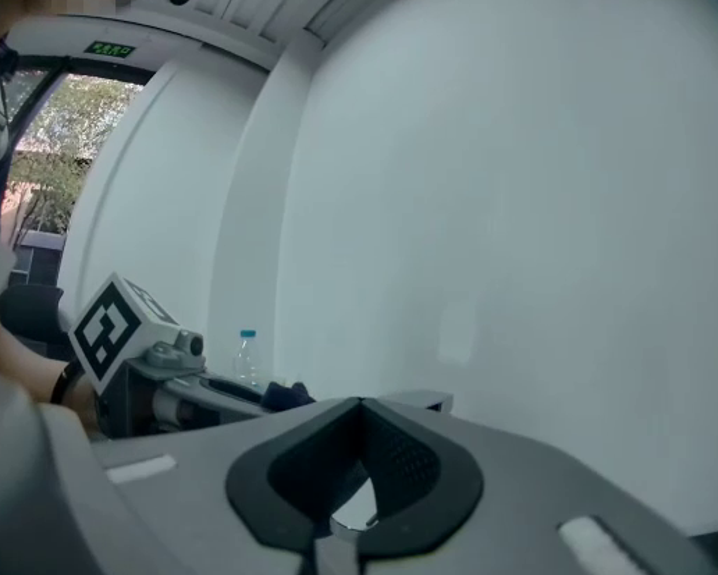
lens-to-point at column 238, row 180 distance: 590 mm
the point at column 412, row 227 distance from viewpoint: 318 mm
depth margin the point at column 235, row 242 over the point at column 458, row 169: 298 mm
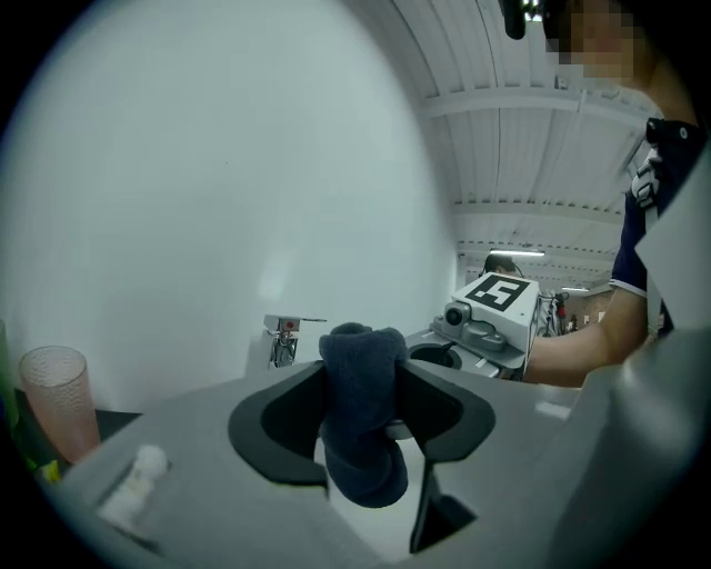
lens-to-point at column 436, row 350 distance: 148 mm
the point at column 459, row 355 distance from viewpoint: 129 mm
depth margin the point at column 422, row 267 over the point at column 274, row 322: 906 mm
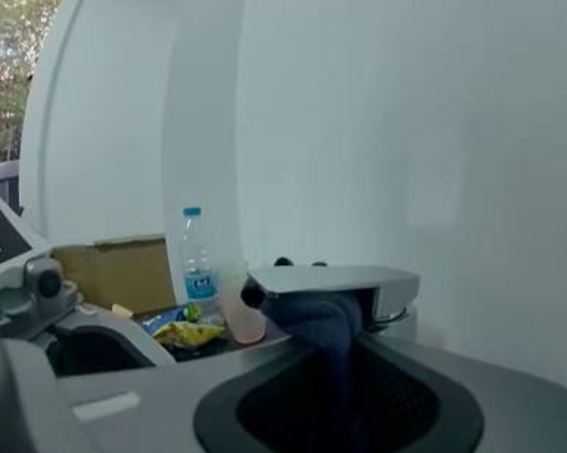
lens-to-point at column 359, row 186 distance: 214 mm
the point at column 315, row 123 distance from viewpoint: 275 mm
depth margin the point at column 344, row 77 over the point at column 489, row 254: 112 mm
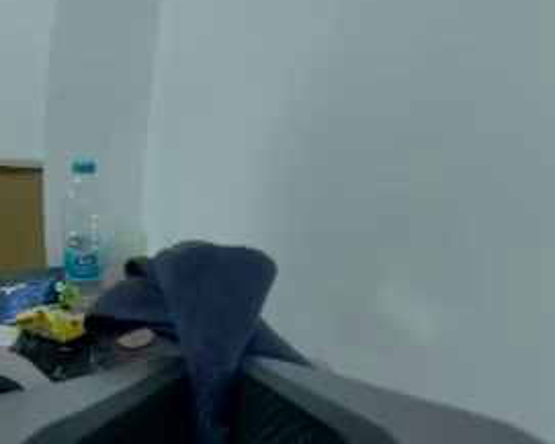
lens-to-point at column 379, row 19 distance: 175 mm
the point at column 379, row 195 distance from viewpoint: 189 mm
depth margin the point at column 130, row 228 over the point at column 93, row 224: 223 mm
